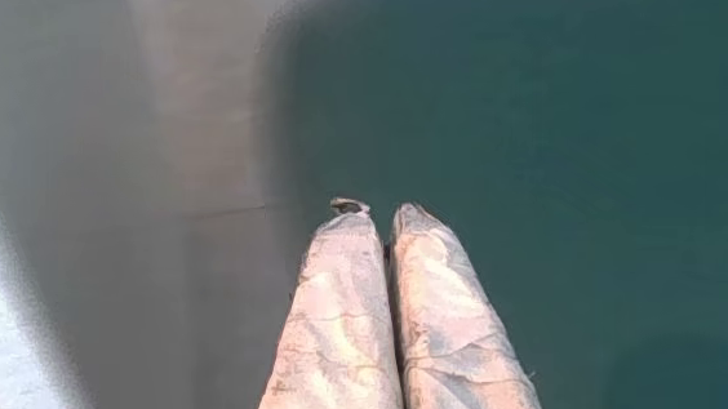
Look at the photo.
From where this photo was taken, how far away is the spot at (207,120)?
Roughly 1322 millimetres

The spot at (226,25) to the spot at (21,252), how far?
Roughly 1248 millimetres

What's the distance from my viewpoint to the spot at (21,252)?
Roughly 323 millimetres

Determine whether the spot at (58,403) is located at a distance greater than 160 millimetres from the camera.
Yes

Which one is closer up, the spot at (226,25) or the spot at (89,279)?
The spot at (89,279)

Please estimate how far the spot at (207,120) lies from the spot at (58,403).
Roughly 985 millimetres

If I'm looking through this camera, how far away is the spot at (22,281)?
Roughly 322 millimetres

